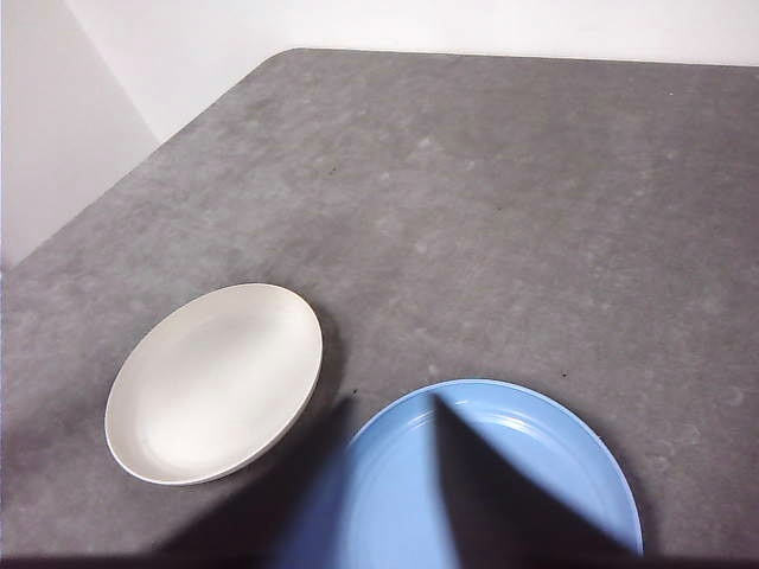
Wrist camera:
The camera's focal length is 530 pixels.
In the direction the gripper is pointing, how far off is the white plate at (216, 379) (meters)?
About 0.322 m.
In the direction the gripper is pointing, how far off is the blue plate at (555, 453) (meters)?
About 0.191 m.
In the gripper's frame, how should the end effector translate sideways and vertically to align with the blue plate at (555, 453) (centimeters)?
Right 11.2 cm and down 16.6 cm.
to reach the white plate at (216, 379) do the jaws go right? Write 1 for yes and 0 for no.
0
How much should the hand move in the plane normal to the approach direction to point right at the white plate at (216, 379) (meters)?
Left 0.158 m and down 0.189 m.
